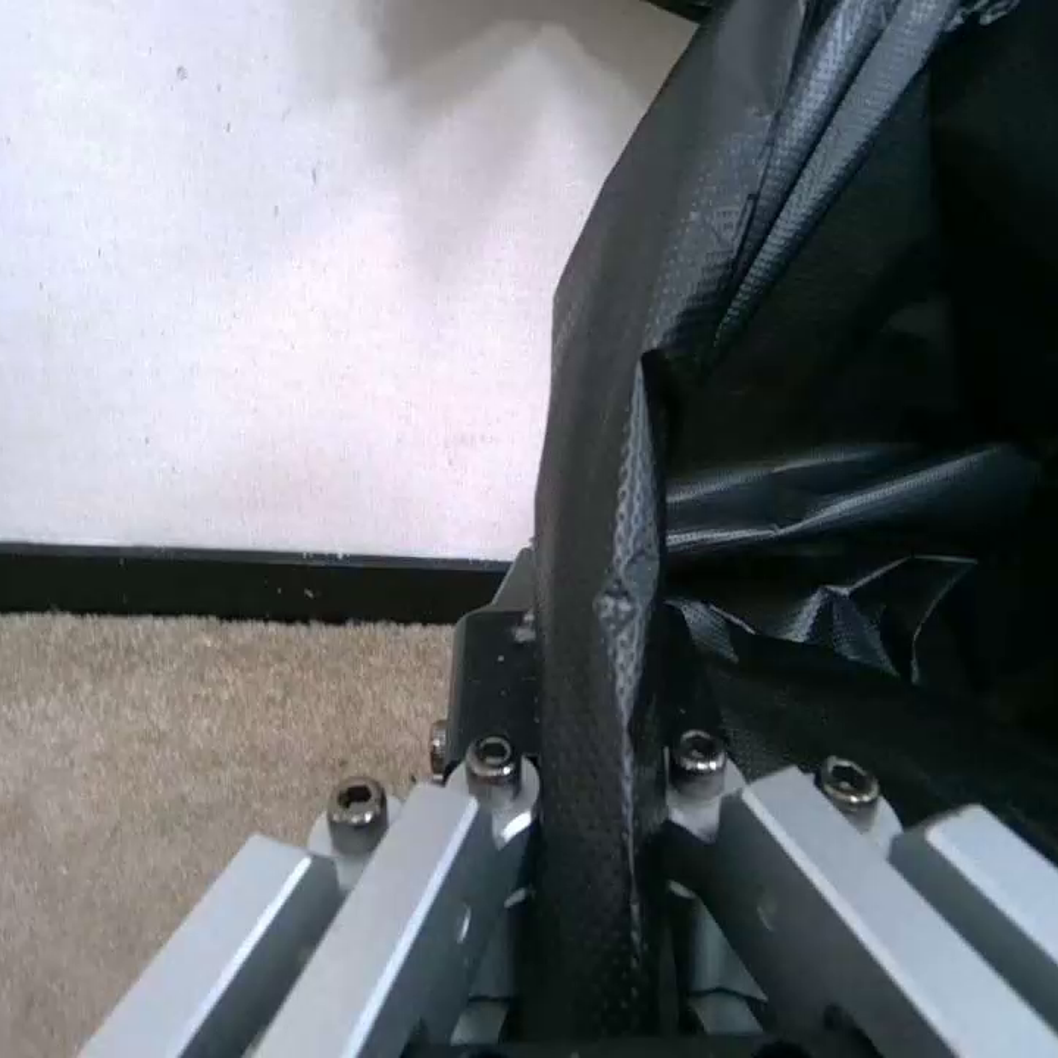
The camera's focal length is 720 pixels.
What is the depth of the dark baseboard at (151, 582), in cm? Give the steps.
Real span ≈ 4.9 cm
Opposite edges: (151, 613), (153, 549)
Span in the image = √((153 - 151)² + (613 - 549)²) = 64 px
Depth = focal length × real span / span in the image = 720 × 4.9 / 64 = 55.1 cm
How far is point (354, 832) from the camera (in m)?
0.096
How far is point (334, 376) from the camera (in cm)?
51.7
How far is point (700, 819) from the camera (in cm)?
10.0
